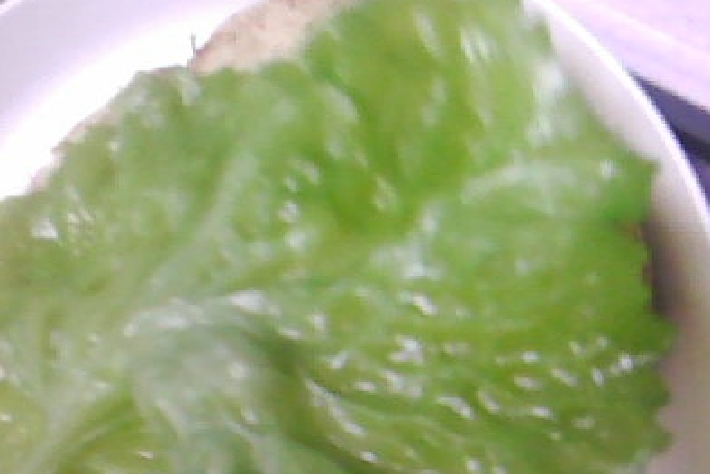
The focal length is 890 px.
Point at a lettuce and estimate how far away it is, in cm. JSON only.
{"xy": [316, 316], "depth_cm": 11.5}
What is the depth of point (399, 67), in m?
0.134
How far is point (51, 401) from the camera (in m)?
0.127
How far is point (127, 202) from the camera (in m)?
0.142
